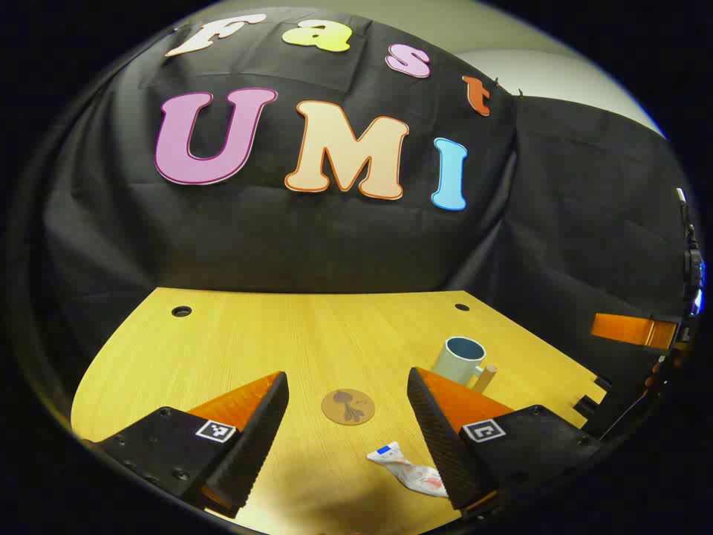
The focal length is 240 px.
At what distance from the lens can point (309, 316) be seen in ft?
1.93

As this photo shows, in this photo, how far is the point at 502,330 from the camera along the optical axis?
0.59 m

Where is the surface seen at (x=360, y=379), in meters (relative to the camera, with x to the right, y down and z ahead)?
(0.009, 0.235, 0.397)

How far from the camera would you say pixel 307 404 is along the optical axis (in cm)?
31.4

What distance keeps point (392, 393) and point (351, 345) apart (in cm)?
16.1

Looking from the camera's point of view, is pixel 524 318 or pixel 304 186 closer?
pixel 304 186

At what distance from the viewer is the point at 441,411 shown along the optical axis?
0.283 feet

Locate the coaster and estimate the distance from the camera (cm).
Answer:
[348, 406], 32.4 cm

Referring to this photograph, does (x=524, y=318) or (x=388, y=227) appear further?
(x=524, y=318)

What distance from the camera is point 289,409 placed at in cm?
29.5

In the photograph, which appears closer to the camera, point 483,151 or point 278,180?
point 278,180

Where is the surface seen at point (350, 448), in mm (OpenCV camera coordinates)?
(-5, 285, 239)

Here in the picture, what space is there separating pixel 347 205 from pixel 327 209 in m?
0.06

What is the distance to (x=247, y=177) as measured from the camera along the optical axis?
0.52 meters

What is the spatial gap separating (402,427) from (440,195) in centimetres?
76.5

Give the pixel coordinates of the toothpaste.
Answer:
(408, 469)

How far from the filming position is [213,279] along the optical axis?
23.49 inches

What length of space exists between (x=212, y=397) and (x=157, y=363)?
0.14 meters

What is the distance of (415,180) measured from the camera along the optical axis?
2.300ft
